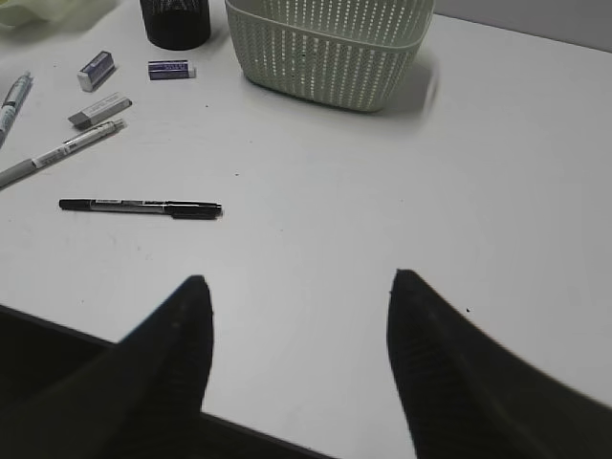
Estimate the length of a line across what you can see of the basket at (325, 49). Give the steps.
True size ≈ 18.7 cm
Edge pixels: (236, 56), (416, 56)
Size in pixels = 416 − 236 = 180 px
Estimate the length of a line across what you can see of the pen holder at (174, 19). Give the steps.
True size ≈ 7.3 cm
Edge pixels: (144, 25), (209, 25)
Size in pixels = 209 − 144 = 65 px
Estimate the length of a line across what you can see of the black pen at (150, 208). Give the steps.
True size ≈ 13.7 cm
Edge pixels: (59, 206), (222, 211)
Size in pixels = √((222 − 59)² + (211 − 206)²) = 163 px
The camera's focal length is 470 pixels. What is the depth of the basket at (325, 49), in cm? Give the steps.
Depth = focal length × true size / size in pixels = 470 × 18.7 / 180 = 48.8 cm
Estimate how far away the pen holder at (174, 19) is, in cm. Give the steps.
Depth = focal length × true size / size in pixels = 470 × 7.3 / 65 = 52.8 cm
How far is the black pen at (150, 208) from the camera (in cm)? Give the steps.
Depth = focal length × true size / size in pixels = 470 × 13.7 / 163 = 39.5 cm
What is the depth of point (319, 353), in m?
0.345
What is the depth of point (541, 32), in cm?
63.0
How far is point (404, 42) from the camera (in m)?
0.550
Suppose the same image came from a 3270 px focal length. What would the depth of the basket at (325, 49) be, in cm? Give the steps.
Depth = focal length × true size / size in pixels = 3270 × 18.7 / 180 = 339.7 cm
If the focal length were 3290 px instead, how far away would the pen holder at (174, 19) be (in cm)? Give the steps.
Depth = focal length × true size / size in pixels = 3290 × 7.3 / 65 = 369.5 cm
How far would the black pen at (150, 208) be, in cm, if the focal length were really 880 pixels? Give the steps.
Depth = focal length × true size / size in pixels = 880 × 13.7 / 163 = 74.0 cm
